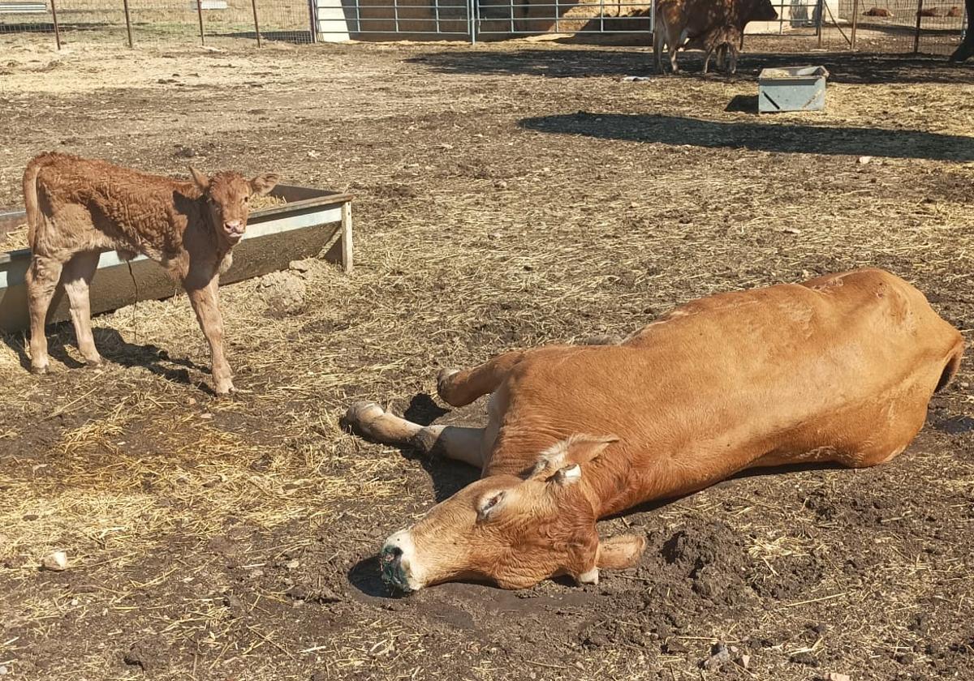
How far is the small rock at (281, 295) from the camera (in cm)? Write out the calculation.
Opposite edges: (256, 291), (306, 291)
Physical span ≈ 34.5 cm
Apparent span = 306 − 256 = 50 px
Focal length ≈ 1070 px
Depth = focal length × physical span / apparent span = 1070 × 34.5 / 50 = 738.3 cm
